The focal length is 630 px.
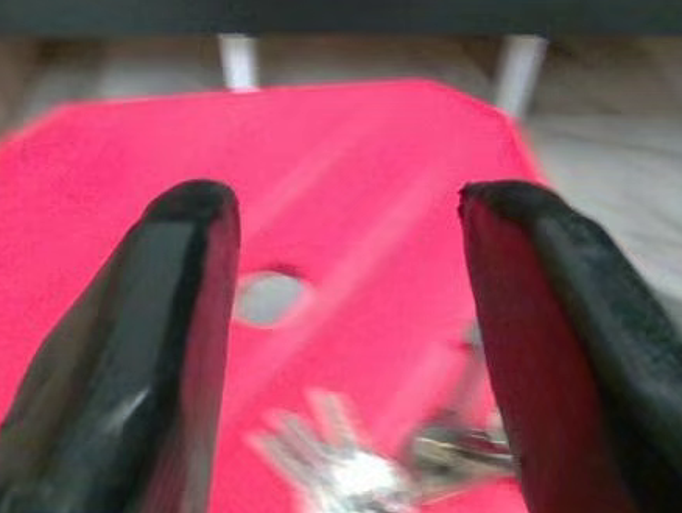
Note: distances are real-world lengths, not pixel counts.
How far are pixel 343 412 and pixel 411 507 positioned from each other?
0.115 feet

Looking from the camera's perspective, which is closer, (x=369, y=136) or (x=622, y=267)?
(x=622, y=267)

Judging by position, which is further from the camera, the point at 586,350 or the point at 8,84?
the point at 8,84

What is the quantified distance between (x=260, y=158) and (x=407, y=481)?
154 mm

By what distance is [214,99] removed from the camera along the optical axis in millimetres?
303

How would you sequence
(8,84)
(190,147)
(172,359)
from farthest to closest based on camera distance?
(8,84)
(190,147)
(172,359)

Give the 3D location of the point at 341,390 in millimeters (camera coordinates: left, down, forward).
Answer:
(0, 44, 210)

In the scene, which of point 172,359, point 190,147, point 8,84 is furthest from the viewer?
point 8,84

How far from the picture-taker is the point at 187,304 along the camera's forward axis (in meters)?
0.063

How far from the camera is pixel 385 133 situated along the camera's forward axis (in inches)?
11.44

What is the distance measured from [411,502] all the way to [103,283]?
0.477 ft

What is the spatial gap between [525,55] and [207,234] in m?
0.815

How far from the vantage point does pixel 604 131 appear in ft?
3.038

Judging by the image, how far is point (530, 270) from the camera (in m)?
0.072

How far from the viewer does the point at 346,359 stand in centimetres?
22.0

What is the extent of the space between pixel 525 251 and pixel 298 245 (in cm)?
18.6

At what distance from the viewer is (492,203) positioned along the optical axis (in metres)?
0.085

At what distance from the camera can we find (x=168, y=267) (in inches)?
2.59

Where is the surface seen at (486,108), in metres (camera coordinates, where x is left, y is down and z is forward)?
(-0.070, -0.072, 0.301)

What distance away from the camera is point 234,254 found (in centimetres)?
8.7

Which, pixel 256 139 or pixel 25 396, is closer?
pixel 25 396

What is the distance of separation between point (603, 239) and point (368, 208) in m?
0.199

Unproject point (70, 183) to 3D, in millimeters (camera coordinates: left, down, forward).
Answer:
(119, -32, 271)
